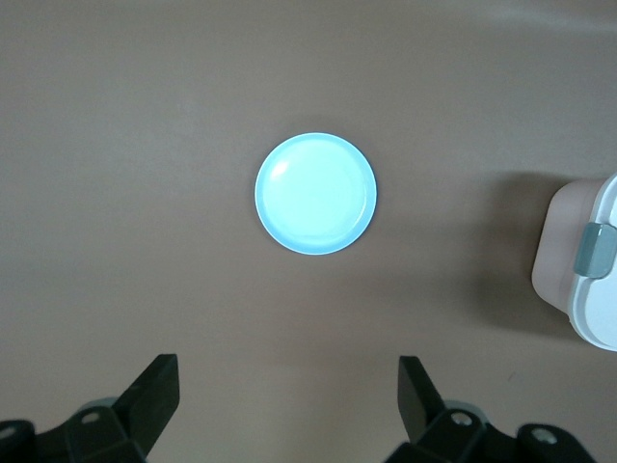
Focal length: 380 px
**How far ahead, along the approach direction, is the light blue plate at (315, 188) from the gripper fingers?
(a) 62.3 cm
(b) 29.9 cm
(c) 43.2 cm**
(c) 43.2 cm

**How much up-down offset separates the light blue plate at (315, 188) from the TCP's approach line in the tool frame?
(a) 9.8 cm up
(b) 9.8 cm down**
(a) 9.8 cm up

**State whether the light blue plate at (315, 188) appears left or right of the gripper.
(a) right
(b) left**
(a) right

